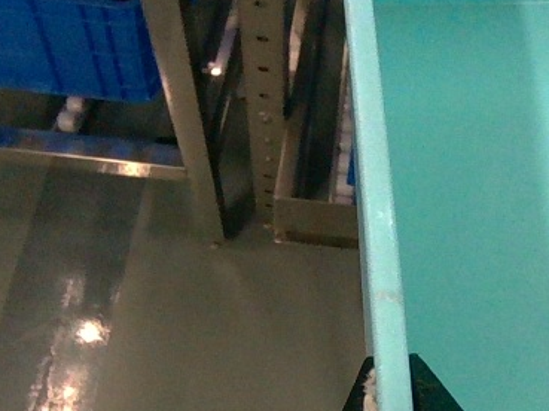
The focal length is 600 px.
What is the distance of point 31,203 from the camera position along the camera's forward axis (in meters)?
1.087

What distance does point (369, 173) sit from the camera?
79 mm

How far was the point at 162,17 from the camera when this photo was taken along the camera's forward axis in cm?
59.5

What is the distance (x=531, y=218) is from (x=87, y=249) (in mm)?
949

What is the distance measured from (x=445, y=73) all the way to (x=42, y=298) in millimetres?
933

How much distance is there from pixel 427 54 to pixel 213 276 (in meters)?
0.860

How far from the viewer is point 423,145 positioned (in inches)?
7.25

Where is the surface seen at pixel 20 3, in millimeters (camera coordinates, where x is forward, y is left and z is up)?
(794, 312, 249)

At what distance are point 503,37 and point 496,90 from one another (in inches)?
0.78

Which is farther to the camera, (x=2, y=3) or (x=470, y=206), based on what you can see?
(x=2, y=3)

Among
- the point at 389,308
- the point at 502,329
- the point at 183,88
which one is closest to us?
the point at 389,308

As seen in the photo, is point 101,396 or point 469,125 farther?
point 101,396

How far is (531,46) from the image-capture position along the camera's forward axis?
193 mm

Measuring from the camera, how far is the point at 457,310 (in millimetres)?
164

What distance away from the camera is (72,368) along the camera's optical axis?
931mm

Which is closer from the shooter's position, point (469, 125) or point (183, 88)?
point (469, 125)

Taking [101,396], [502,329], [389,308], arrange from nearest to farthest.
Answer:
1. [389,308]
2. [502,329]
3. [101,396]

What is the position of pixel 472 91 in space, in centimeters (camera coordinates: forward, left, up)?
(18.9, -6.3, 3.7)

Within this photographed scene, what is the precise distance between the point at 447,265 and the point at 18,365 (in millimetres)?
922

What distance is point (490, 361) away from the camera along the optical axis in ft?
0.519

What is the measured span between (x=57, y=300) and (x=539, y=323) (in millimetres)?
943

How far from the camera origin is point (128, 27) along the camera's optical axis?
2.602 feet

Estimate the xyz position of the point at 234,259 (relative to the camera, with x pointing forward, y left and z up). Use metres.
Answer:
(1.034, 0.067, -0.093)
